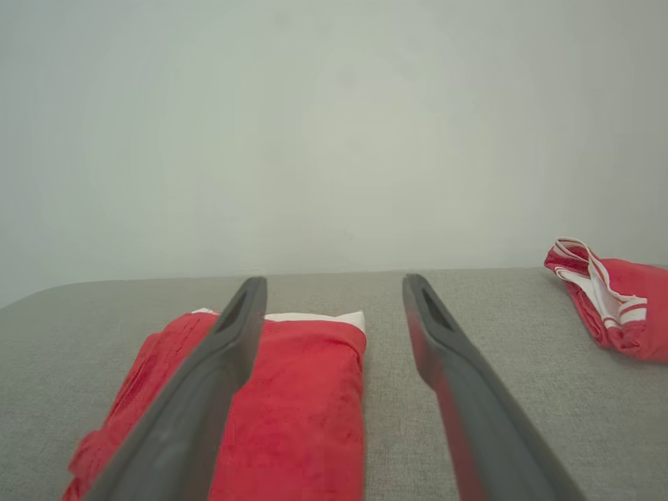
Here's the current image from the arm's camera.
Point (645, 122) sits 50.2 cm from the camera.
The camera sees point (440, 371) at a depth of 7.6 cm.
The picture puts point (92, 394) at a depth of 27.6 cm.
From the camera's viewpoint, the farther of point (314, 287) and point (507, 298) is point (314, 287).
